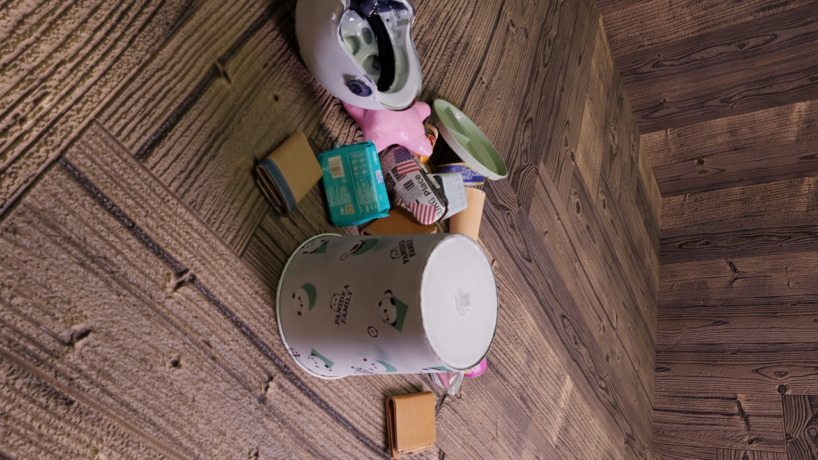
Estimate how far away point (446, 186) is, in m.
1.140
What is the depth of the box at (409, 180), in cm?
108.5
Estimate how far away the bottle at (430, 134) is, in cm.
118.8
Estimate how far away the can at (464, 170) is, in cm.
129.5
